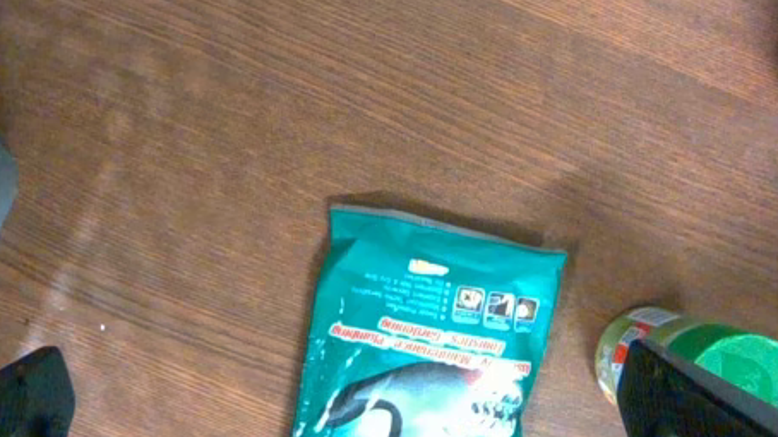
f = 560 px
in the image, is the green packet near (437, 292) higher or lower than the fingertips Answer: higher
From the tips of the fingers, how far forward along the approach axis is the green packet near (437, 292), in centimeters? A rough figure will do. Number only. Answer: 18
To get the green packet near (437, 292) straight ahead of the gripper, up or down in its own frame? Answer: down
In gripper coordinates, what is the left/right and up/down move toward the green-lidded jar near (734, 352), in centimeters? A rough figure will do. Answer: right: 18 / down: 11
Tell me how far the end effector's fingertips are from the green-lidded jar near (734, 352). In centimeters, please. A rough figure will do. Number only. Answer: 25
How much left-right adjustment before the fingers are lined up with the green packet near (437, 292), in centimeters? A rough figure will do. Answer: right: 5
